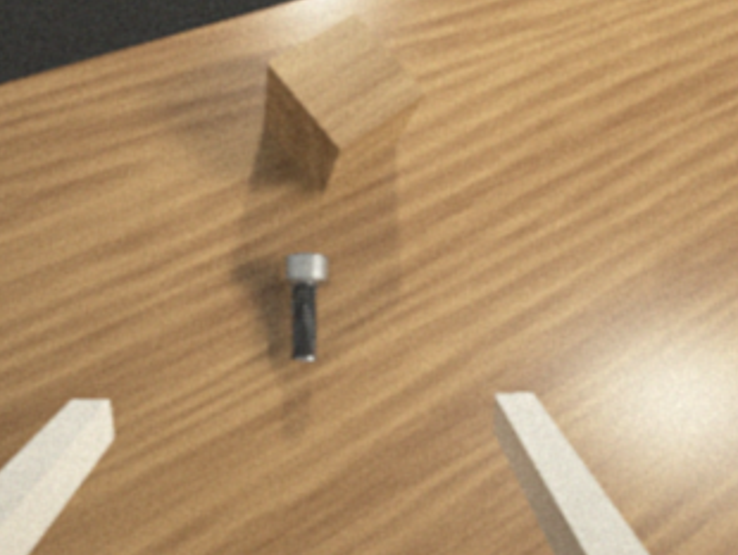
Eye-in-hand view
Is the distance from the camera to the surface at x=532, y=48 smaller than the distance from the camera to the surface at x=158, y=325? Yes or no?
no

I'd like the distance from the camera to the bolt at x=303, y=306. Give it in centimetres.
22.1 centimetres

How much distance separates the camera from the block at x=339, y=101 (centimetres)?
21.3 centimetres

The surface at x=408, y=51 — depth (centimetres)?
28.3 centimetres

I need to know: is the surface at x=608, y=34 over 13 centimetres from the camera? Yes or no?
yes

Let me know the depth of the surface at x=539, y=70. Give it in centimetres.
30.0 centimetres

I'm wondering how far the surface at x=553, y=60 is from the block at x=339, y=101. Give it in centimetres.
15.7 centimetres

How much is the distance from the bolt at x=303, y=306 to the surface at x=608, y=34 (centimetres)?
25.0 centimetres

